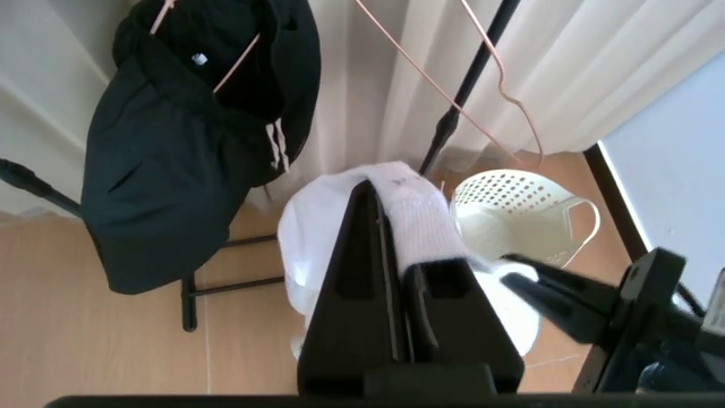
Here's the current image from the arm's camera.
Query: Along the viewing direction, how far away is point (102,317)? (Unit: m)
Result: 1.29
Query: Is it the case that point (698,273) is closer to the camera than point (370,92)?
Result: no
Query: Find the depth of point (423,143). (Unit: m)
Result: 1.33
